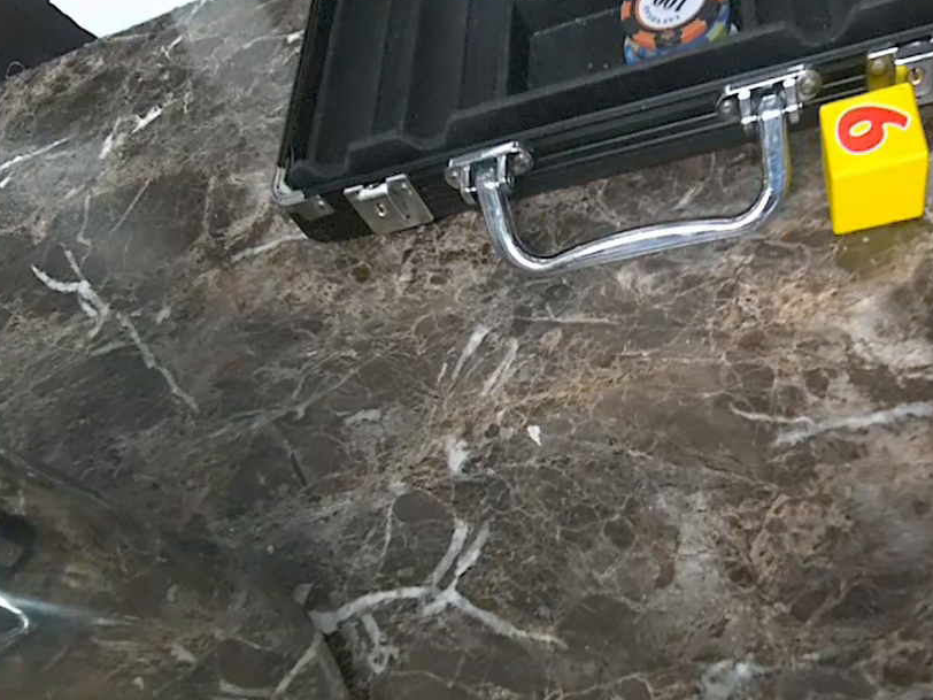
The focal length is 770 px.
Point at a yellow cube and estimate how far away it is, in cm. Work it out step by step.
Position in the image: (873, 130)
Edge pixels: (825, 168), (926, 146)
Size in the image = √((926 − 825)² + (168 − 146)²) = 103 px
Real size ≈ 2.9 cm
Depth = focal length × real size ÷ size in the image = 770 × 2.9 ÷ 103 = 21.7 cm
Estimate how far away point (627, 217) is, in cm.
28.5
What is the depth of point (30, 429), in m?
0.35
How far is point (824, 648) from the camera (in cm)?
21.2
